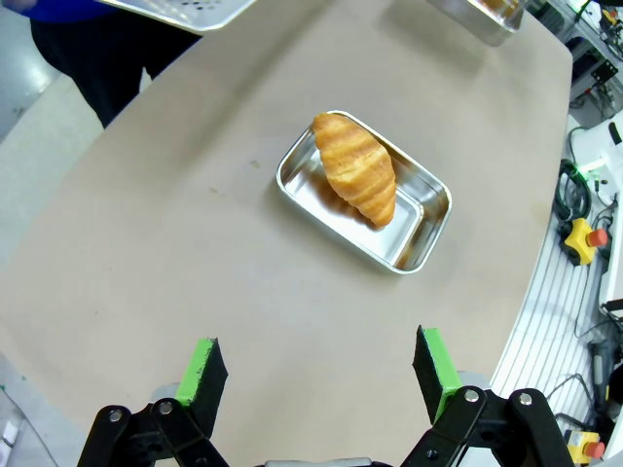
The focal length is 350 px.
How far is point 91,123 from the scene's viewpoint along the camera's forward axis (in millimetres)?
1279

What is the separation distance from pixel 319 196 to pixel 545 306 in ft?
1.786

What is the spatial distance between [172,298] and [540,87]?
76.7 cm

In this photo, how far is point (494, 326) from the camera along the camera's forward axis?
42.6 cm

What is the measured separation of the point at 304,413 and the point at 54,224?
1.186ft

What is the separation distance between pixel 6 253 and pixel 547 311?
181.0 centimetres

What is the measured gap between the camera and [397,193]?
0.437 m

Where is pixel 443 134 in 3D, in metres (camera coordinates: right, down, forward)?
(0.193, -0.153, 0.480)

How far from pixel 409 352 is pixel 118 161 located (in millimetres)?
415

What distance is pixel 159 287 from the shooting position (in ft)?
1.161

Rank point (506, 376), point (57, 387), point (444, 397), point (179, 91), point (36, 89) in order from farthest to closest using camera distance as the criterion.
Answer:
point (36, 89) → point (506, 376) → point (179, 91) → point (57, 387) → point (444, 397)

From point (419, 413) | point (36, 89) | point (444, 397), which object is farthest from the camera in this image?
point (36, 89)

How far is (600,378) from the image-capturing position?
57.5cm

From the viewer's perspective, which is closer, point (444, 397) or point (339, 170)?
point (444, 397)

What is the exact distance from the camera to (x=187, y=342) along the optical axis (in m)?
0.347

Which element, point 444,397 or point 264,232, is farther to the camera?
point 264,232

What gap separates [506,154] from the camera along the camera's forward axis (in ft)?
1.649

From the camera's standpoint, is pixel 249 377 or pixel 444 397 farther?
pixel 249 377

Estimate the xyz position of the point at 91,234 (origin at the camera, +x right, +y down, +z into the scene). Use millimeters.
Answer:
(-251, -4, 349)

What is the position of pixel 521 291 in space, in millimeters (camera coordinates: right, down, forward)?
(304, 76, 448)

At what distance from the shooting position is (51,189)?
1.181 metres

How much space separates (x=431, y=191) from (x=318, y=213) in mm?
137

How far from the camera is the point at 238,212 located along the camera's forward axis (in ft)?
1.282
